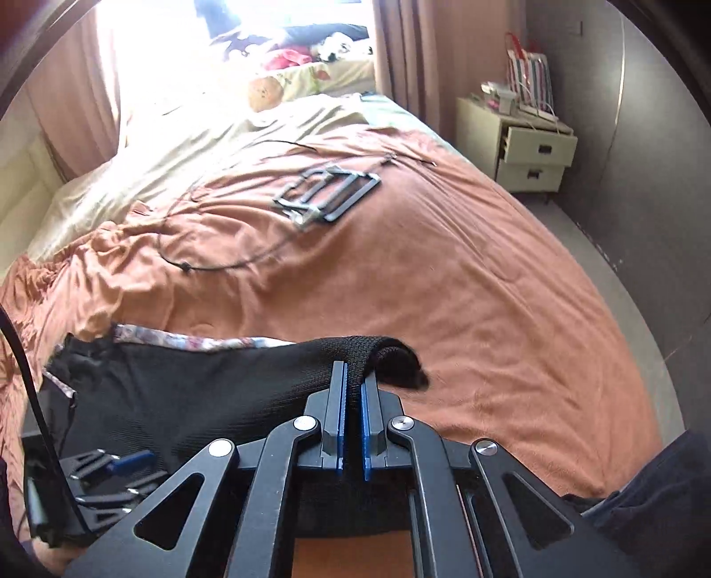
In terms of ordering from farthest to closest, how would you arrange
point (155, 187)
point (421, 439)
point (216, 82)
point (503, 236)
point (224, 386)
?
point (216, 82) > point (155, 187) > point (503, 236) > point (224, 386) > point (421, 439)

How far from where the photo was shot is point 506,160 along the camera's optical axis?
833 mm

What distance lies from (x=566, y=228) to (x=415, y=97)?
88.2 cm

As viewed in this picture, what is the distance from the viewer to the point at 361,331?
0.274 m

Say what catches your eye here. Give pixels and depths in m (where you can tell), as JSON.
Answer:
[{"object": "black sleeve", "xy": [369, 351]}, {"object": "cream nightstand", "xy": [519, 151], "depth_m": 0.782}, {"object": "striped bag", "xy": [528, 76]}, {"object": "black cable", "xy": [213, 266]}]

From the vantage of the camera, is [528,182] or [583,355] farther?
[528,182]

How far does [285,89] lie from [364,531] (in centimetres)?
138.8

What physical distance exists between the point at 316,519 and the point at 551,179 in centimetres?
135.3

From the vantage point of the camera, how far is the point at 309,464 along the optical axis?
0.067 meters

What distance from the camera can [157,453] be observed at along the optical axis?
7.50 inches

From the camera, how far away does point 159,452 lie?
19.1 cm

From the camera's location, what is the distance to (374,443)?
75 millimetres

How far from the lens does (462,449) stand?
2.77 inches

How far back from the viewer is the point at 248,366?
216 mm

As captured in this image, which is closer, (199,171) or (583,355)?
(583,355)

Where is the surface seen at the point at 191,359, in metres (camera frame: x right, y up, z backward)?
(-0.158, -0.055, -0.237)

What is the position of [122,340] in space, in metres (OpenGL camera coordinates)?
(-0.316, -0.051, -0.285)

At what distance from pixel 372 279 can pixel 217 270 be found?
0.626 ft
